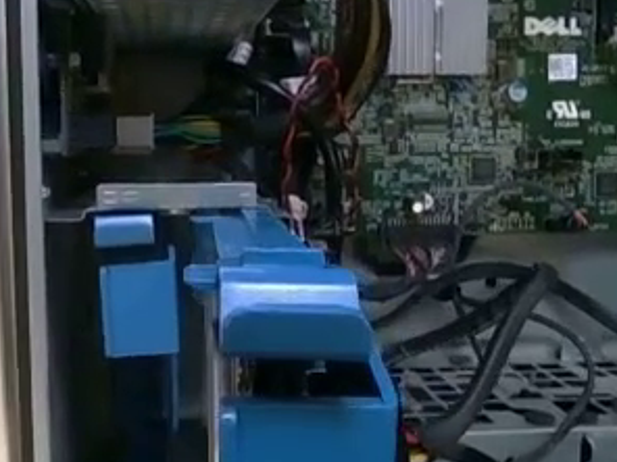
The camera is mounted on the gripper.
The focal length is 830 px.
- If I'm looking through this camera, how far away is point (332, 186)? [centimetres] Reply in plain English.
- Measured from the camera, point (332, 186) is 36.6 cm away.
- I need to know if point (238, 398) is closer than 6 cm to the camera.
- no
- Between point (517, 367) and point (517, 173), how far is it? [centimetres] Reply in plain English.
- Between point (517, 173) and point (517, 367), the distance is 8.8 cm.
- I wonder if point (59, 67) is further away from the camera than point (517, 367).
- no
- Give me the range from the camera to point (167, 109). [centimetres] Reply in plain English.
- The estimated depth of point (167, 109) from the camera is 35.2 cm.
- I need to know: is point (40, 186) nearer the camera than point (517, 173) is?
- yes
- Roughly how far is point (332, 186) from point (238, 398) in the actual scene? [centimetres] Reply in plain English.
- The vector from point (332, 186) to point (238, 398) has a length of 27.1 cm.
